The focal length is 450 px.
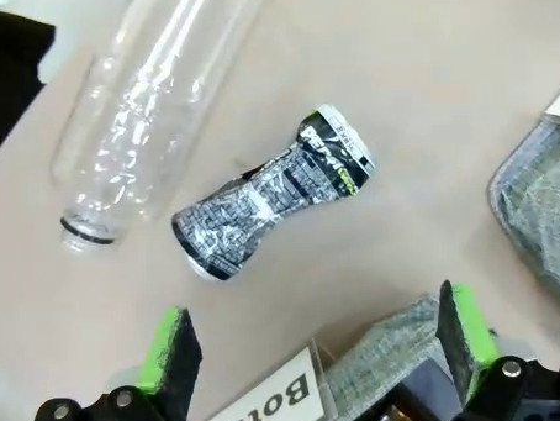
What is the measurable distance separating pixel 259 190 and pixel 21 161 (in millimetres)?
222

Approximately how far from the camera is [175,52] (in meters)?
0.264

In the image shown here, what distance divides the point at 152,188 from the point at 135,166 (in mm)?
28

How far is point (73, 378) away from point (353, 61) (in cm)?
34.5

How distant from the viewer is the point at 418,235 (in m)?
0.302

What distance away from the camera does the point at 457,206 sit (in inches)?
11.71

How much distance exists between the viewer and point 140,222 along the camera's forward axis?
0.325m

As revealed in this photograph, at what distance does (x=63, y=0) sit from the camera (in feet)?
4.165

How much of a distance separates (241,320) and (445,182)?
177mm

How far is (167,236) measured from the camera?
12.76 inches

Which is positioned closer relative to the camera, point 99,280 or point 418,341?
point 418,341

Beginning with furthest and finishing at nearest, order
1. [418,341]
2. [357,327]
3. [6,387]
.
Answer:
1. [6,387]
2. [357,327]
3. [418,341]

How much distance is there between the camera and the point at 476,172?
0.966 feet

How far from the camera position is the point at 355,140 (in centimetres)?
25.4

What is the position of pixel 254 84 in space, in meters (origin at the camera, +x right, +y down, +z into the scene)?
(-0.018, -0.090, 0.311)

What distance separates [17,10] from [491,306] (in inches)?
65.45

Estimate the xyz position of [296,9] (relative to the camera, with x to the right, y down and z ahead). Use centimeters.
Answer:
(1.2, -14.7, 30.4)

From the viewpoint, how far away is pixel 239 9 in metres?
0.304

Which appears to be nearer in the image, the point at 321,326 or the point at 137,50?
the point at 137,50

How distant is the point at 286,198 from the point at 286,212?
1.1 cm

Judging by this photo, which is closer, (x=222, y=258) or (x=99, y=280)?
(x=222, y=258)

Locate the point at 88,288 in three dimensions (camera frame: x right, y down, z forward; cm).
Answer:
(-15.5, 6.4, 33.6)

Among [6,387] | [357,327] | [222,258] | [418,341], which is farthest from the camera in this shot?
[6,387]
